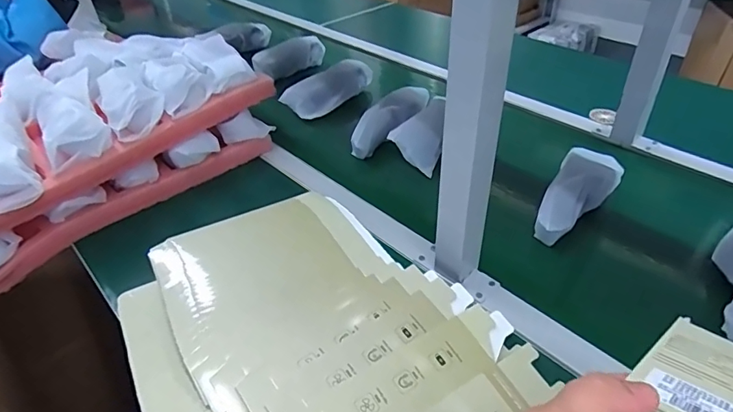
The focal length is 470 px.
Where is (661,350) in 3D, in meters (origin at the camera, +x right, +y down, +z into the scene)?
(0.176, 0.086, 0.281)

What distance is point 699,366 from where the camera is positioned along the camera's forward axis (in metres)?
0.270

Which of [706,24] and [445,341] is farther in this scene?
[706,24]

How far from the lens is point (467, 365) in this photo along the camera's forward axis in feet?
1.458

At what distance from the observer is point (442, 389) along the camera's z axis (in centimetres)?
42.8

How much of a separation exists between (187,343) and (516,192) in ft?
1.526

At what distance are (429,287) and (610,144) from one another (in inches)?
18.68

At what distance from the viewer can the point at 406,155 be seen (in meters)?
0.711

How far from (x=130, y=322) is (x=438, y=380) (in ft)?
1.032

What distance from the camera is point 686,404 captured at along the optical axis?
0.235 m

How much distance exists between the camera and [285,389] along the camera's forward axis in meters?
0.420

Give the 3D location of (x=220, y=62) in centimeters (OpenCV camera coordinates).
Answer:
(-21.9, -21.6, 71.0)

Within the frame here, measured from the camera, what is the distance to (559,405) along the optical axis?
22.7cm

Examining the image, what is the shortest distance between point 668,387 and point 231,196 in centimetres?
63.4

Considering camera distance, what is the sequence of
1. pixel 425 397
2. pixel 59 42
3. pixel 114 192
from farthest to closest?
pixel 59 42 → pixel 114 192 → pixel 425 397

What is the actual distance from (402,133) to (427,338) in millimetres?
347

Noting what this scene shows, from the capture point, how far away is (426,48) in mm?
2394

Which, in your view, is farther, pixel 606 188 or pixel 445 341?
pixel 606 188

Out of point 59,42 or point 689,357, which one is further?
point 59,42

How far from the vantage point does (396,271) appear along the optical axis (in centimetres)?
51.4

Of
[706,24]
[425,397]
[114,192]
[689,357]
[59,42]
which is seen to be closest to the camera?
[689,357]

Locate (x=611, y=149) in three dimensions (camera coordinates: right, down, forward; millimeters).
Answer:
(405, -94, 779)

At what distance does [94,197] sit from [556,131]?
709 millimetres
